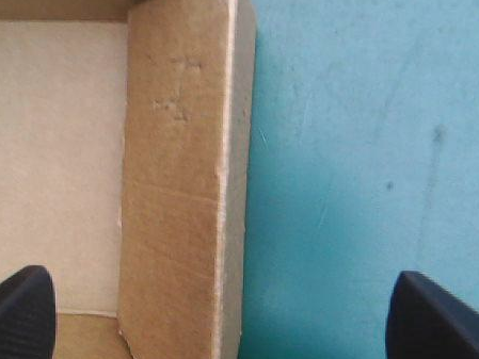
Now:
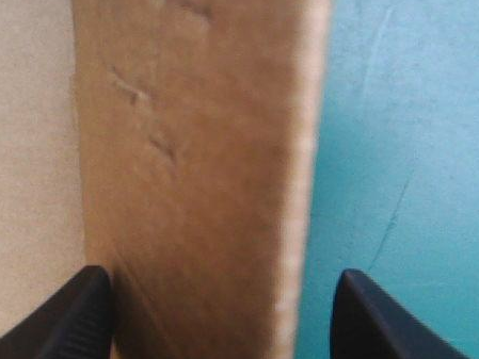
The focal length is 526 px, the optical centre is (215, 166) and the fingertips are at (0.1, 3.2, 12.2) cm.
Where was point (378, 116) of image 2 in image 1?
[310, 146]
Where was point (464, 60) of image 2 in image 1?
[352, 116]
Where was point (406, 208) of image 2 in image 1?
[332, 197]
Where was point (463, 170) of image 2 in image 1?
[360, 175]
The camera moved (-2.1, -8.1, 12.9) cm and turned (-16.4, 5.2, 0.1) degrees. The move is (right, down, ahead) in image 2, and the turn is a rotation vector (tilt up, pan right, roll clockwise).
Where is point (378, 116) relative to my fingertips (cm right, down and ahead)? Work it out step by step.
Same point in image 1: (310, 146)
Lens distortion: small
With the camera's turn undone = (310, 146) rotated by (16.4, -5.2, -0.1) degrees = (265, -10)
Parallax in y = -10 - 116 = -126 px
Pixels from centre = -10 - 166 = -176 px
Depth = (focal length * move down - pixels from centre * move ahead) / parallax = (526 * (-8.1) - (-176) * 12.9) / (-126) = (-4260.6 - (-2270.4)) / (-126) = -1990.2 / (-126) = 15.8 cm
Right of the camera = (x - centre x) * depth / focal length = (378 - 215) * 15.8 / 526 = 4.9 cm
Down from the camera = (y - centre y) * depth / focal length = (116 - 166) * 15.8 / 526 = -1.5 cm
Offset = (right, down, depth) - fingertips = (4.9, -1.5, 15.8) - (0.1, 3.2, 12.2) = (4.8, -4.7, 3.6) cm
Would the fingertips close on that exact spot? no
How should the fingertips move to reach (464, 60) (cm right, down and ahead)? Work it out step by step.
Same point in image 1: (352, 116)
Lens distortion: small
With the camera's turn undone = (352, 116) rotated by (16.4, -5.2, -0.1) degrees = (309, -42)
Parallax in x = 309 - 464 = -155 px
Pixels from centre = 309 - 215 = 94 px
Depth = (focal length * move right - pixels from centre * move ahead) / parallax = (526 * (-2.1) - 94 * 12.9) / (-155) = (-1104.6 - 1212.6) / (-155) = -2317.2 / (-155) = 14.9 cm
Right of the camera = (x - centre x) * depth / focal length = (464 - 215) * 14.9 / 526 = 7.1 cm
Down from the camera = (y - centre y) * depth / focal length = (60 - 166) * 14.9 / 526 = -3.0 cm
Offset = (right, down, depth) - fingertips = (7.1, -3.0, 14.9) - (0.1, 3.2, 12.2) = (7.0, -6.2, 2.7) cm
Would the fingertips close on that exact spot? no
